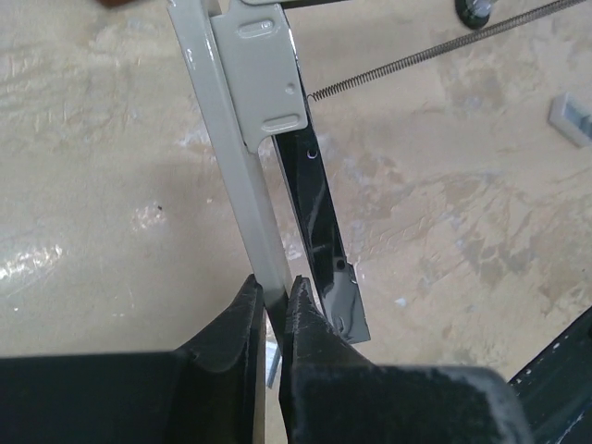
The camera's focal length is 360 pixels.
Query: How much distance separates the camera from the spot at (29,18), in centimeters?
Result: 19.8
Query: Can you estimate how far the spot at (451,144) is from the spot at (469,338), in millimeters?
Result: 160
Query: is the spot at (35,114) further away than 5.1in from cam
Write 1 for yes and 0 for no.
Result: 1
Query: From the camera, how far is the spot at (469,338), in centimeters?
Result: 28.7
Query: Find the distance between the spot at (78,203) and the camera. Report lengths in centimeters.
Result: 19.6
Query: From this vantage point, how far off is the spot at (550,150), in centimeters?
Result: 35.5
